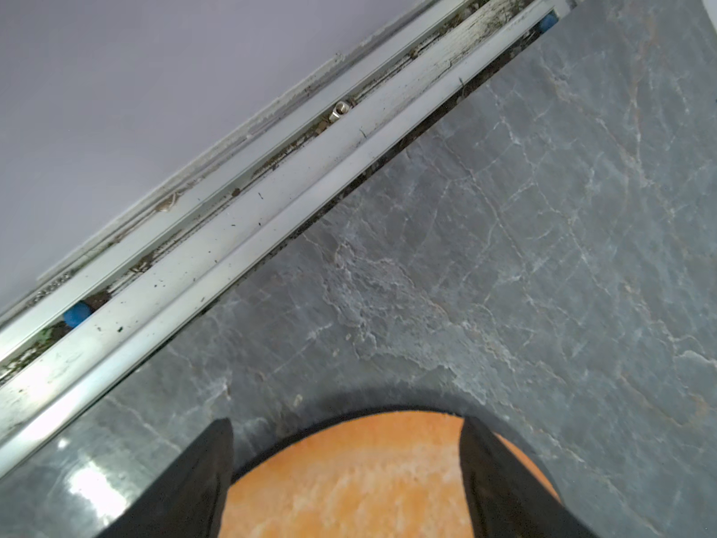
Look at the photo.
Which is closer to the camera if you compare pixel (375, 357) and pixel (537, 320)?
Pixel (375, 357).

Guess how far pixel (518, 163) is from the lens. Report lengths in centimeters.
Approx. 16.2 cm.

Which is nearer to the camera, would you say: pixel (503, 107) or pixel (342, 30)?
Pixel (342, 30).

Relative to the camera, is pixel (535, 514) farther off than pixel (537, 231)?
No.

